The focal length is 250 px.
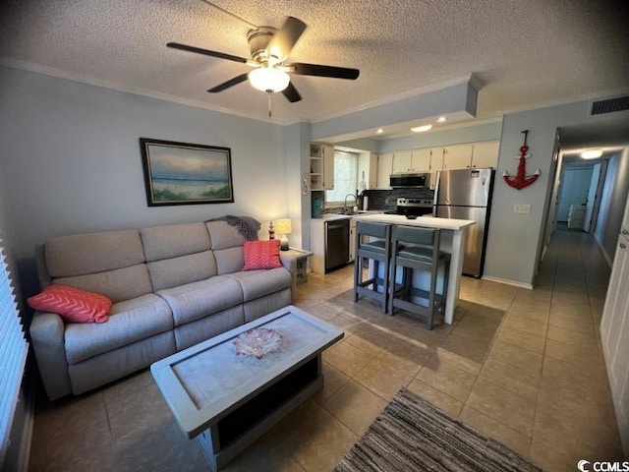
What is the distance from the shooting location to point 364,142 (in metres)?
4.91

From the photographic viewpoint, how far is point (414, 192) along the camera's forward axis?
16.0 ft

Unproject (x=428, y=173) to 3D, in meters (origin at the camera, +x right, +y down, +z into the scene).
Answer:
(2.05, -1.13, 4.50)

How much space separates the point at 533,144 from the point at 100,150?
4.95 m

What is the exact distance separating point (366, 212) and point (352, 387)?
3.59 meters

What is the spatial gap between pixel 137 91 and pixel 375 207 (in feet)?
14.6

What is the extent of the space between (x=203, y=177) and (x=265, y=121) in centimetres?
130

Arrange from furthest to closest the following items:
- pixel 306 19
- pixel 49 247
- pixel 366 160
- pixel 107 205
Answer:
pixel 366 160 → pixel 107 205 → pixel 49 247 → pixel 306 19

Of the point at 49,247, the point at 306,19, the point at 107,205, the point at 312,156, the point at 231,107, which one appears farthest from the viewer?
the point at 312,156

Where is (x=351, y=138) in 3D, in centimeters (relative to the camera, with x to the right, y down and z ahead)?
(54, -142, 362)

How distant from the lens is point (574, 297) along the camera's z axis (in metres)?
3.17

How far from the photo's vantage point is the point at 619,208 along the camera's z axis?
4.49 m

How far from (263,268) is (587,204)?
413 inches

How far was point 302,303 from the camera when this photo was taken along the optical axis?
3.05 m

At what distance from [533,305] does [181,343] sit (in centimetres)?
383

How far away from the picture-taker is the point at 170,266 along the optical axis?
2.55m

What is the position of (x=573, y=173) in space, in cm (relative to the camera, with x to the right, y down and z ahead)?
(870, -210, 834)

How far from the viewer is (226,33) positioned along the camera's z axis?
1.67 metres

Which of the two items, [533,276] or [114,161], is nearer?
[114,161]

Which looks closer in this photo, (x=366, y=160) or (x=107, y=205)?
(x=107, y=205)

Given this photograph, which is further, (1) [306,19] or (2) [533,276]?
(2) [533,276]

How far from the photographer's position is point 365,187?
5.30m

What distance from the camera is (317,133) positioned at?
377cm
